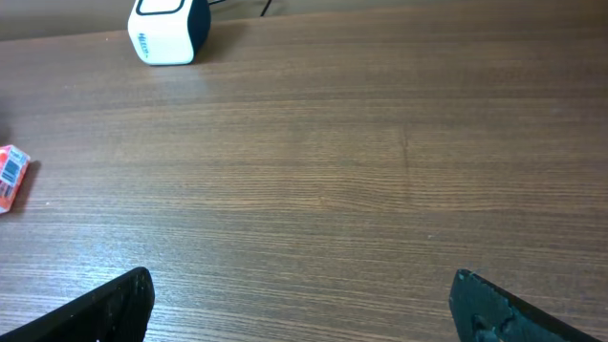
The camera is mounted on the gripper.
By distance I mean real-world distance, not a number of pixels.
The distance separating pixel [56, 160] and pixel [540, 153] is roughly 48.9 centimeters.
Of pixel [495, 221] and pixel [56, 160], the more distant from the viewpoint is pixel [56, 160].
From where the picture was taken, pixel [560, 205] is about 23.8 centimeters away.
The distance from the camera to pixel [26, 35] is 59.0 centimeters.
